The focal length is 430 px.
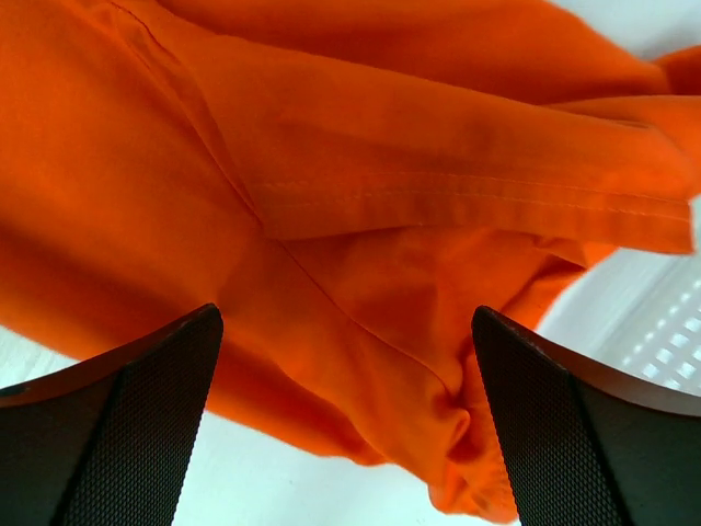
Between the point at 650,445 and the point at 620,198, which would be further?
the point at 620,198

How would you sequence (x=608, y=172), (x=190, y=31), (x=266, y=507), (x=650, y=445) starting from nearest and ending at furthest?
(x=650, y=445), (x=190, y=31), (x=608, y=172), (x=266, y=507)

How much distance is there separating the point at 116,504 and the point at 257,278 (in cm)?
8.0

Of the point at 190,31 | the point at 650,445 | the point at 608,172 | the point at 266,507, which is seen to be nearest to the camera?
the point at 650,445

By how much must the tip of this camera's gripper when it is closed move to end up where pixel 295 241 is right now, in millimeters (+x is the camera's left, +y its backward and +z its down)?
(18, -4, -25)

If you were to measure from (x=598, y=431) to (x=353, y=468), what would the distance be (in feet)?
0.571

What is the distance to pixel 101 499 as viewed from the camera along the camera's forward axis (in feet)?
0.260

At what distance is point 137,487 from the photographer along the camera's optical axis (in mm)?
92

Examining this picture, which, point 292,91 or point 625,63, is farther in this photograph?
point 625,63

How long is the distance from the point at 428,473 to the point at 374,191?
116mm

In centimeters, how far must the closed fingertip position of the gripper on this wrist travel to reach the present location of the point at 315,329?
1.6

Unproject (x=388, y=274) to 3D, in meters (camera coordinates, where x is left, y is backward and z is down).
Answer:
(-0.013, -0.159, 0.004)

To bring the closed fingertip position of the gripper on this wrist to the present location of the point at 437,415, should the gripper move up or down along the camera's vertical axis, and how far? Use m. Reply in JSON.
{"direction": "down", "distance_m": 0.041}

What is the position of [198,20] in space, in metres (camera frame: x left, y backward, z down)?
(0.044, -0.123, -0.070)

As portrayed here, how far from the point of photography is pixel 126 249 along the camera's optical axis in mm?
138

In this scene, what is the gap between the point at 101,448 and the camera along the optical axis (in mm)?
79

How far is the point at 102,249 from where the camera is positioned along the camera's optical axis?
13.6 cm

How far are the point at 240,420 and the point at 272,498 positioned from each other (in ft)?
0.266

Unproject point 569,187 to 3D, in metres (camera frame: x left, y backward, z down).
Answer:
(-0.074, -0.145, -0.025)

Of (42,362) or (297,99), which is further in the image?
(42,362)

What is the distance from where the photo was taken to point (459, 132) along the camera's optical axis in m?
0.139

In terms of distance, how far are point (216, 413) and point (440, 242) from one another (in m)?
0.106

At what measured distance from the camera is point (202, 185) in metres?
0.138

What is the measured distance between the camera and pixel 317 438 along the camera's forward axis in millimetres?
176

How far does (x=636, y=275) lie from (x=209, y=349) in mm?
211

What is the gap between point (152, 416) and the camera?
0.098 metres

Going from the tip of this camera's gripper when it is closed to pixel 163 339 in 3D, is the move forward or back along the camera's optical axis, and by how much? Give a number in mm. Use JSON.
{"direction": "back", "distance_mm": 41}
